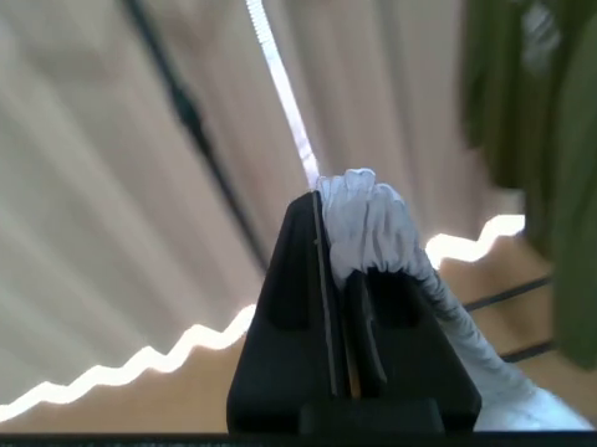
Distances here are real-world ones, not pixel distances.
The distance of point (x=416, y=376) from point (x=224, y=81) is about 82.0 centimeters.
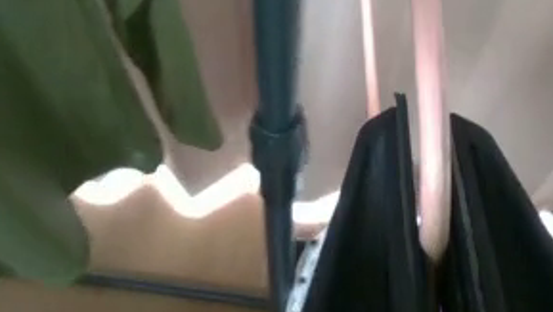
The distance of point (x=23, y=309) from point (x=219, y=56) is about 55.0 centimeters.
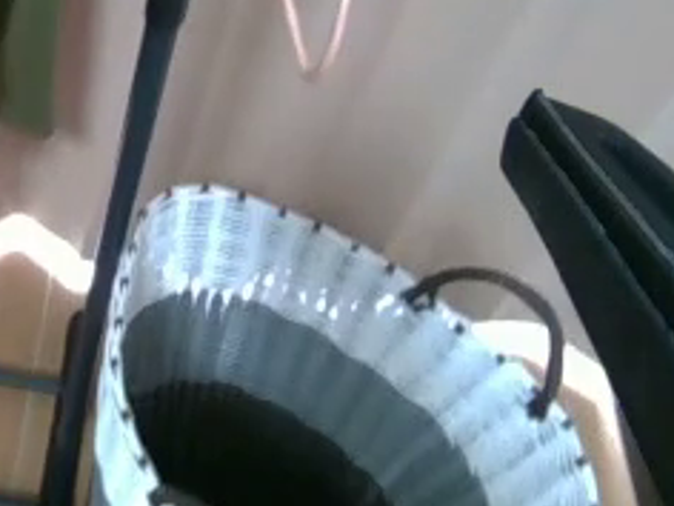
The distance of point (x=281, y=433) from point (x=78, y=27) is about 53.8 centimeters.
